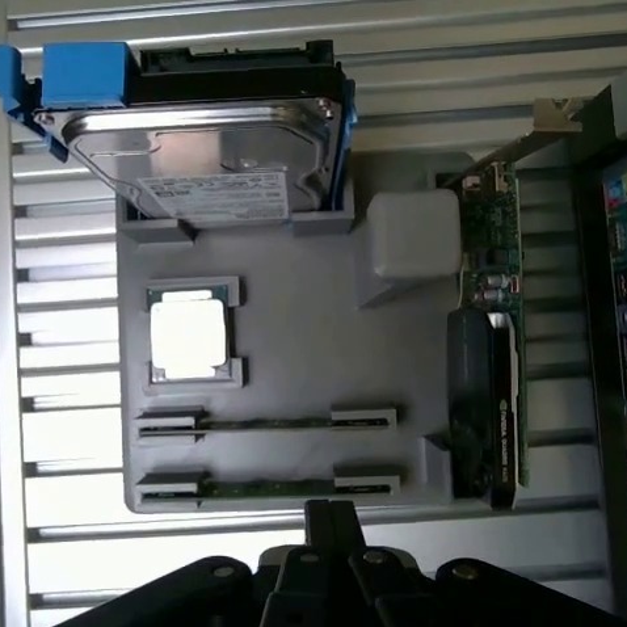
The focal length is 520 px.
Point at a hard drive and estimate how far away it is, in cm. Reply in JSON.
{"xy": [227, 138], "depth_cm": 17.8}
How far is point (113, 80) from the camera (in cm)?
15.7
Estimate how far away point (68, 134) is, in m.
0.173
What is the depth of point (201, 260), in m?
0.310
